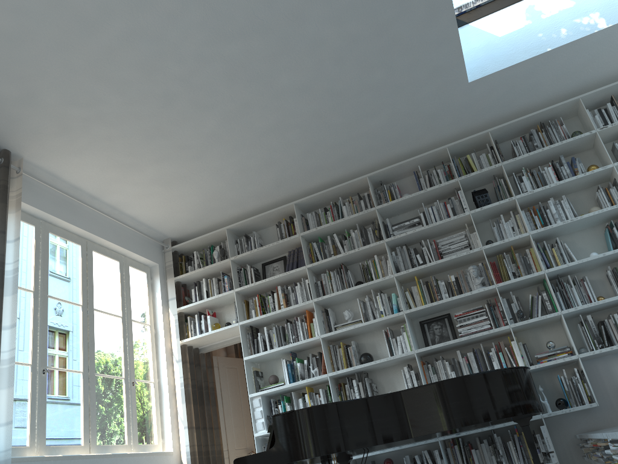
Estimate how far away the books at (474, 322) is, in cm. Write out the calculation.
Edges: (457, 325), (488, 318)
Actual size ≈ 28.7 cm
Apparent size = √((488 - 457)² + (325 - 318)²) = 32 px
Focal length ≈ 540 px
Distance from the camera = focal length · actual size / apparent size = 540 · 28.7 / 32 = 484.3 cm
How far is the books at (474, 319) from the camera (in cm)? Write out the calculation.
Edges: (457, 321), (487, 317)
Actual size ≈ 27.8 cm
Apparent size = √((487 - 457)² + (321 - 317)²) = 30 px
Distance from the camera = focal length · actual size / apparent size = 540 · 27.8 / 30 = 500.4 cm
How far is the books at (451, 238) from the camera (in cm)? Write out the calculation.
Edges: (436, 241), (465, 236)
Actual size ≈ 28.2 cm
Apparent size = √((465 - 436)² + (241 - 236)²) = 29 px
Distance from the camera = focal length · actual size / apparent size = 540 · 28.2 / 29 = 525.1 cm
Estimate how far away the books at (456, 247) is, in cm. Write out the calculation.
Edges: (438, 247), (469, 244)
Actual size ≈ 29.5 cm
Apparent size = √((469 - 438)² + (247 - 244)²) = 31 px
Distance from the camera = focal length · actual size / apparent size = 540 · 29.5 / 31 = 513.9 cm
